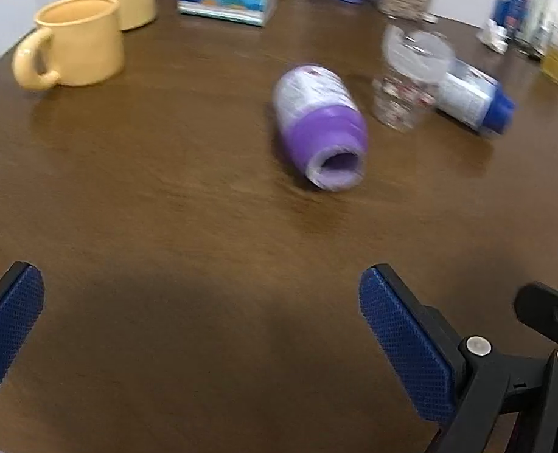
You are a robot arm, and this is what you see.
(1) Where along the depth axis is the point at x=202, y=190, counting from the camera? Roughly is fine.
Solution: From the viewpoint of this photo, the point at x=202, y=190 is 27 cm away.
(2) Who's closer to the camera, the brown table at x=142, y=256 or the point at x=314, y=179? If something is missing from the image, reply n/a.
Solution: Of the brown table at x=142, y=256 and the point at x=314, y=179, nearest the camera position is the brown table at x=142, y=256.
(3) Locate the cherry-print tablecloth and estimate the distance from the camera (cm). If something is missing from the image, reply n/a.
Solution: n/a
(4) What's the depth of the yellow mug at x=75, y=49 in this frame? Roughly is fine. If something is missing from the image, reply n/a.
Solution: The camera depth at the yellow mug at x=75, y=49 is 30 cm.
